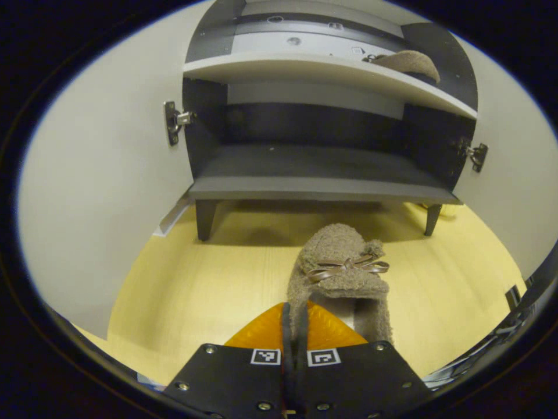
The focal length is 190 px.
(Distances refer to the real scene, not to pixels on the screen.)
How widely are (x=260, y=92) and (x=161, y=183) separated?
1.177ft

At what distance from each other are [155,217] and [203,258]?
0.140 meters

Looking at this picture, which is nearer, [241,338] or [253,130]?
[241,338]

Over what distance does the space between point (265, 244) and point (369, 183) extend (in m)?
0.203

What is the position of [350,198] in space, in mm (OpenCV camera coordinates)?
(94, -16, 230)

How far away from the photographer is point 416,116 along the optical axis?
1.021ft

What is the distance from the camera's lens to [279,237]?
1.053 feet

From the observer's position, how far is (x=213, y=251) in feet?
0.970

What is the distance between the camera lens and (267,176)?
0.267 m

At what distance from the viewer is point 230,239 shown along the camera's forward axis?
0.319 metres

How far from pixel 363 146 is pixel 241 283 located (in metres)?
0.466

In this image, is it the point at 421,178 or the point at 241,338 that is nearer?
the point at 241,338

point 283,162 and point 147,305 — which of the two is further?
point 283,162

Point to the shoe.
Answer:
(340, 273)

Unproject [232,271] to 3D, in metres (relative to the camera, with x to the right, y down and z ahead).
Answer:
(-0.071, 0.106, 0.263)

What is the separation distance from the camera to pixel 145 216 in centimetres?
15.2

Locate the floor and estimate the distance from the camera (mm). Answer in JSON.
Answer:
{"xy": [196, 291], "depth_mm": 229}

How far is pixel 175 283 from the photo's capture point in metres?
0.236

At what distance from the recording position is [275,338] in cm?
8.2
